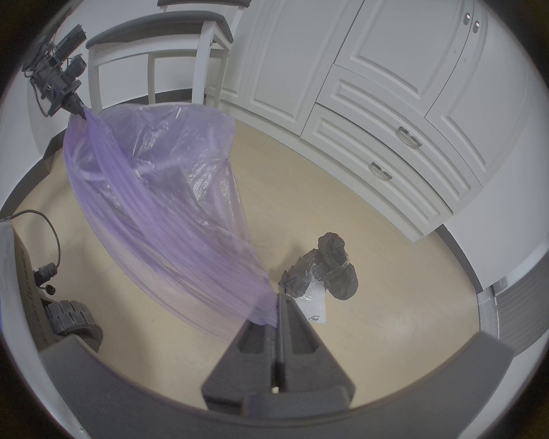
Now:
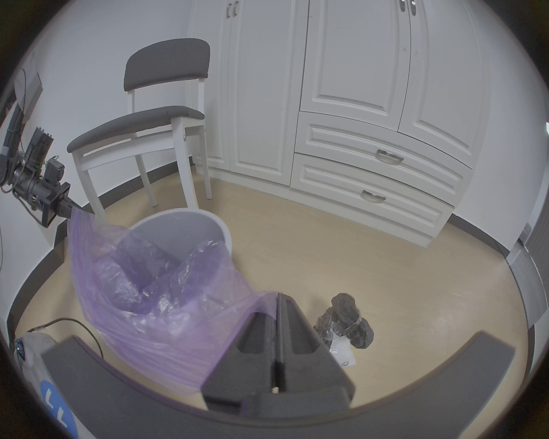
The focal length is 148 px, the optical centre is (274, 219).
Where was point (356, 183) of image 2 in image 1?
[368, 152]
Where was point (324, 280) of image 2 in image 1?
[311, 231]
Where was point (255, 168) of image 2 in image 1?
[269, 109]
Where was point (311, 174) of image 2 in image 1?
[326, 130]
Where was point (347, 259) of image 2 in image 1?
[338, 220]
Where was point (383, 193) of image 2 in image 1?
[392, 171]
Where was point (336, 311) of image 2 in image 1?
[322, 250]
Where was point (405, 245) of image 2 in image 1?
[395, 232]
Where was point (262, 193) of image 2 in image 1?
[269, 137]
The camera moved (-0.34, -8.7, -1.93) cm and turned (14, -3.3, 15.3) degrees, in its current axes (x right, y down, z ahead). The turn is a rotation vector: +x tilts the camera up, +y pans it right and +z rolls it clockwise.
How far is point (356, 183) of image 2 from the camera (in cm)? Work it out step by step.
In image 1: (368, 152)
Lens distortion: too large to triangulate
Estimated depth: about 58.6 cm
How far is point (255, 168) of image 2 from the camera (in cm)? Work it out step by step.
In image 1: (269, 109)
Lens distortion: too large to triangulate
Estimated depth: about 79.8 cm
